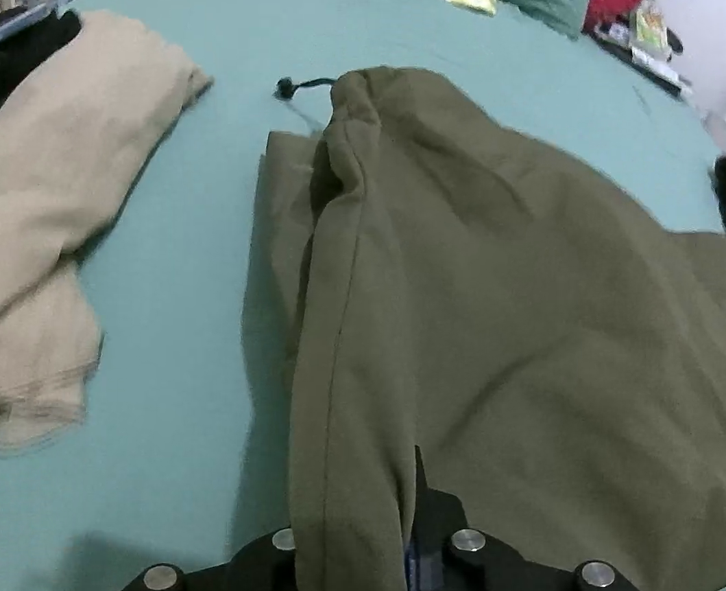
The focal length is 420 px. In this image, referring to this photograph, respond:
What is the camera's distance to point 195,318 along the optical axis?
194 mm

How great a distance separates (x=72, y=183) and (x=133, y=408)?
0.12m

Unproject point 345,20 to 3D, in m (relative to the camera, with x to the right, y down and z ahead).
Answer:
(-0.025, -0.349, 0.453)

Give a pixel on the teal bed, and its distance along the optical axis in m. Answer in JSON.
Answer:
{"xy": [216, 21], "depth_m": 0.386}

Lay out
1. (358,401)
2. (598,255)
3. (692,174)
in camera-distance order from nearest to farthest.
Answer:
(358,401) → (598,255) → (692,174)

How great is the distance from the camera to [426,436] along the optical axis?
0.15 meters

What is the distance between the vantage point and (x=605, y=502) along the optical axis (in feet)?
0.46

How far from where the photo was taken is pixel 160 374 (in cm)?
17.4

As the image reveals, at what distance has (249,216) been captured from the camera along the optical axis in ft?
0.78

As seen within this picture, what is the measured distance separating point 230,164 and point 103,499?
208mm

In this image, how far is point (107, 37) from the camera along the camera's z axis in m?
0.22

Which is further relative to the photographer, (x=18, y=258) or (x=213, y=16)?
(x=213, y=16)

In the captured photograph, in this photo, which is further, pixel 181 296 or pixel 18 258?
pixel 181 296

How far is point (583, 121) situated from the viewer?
18.60 inches

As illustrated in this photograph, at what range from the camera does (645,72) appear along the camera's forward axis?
94.0 centimetres

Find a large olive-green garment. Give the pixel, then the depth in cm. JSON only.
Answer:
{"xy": [517, 324], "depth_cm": 17.3}

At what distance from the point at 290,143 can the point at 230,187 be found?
0.156ft

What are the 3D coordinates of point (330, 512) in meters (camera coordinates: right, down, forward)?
(-0.006, 0.039, 0.070)
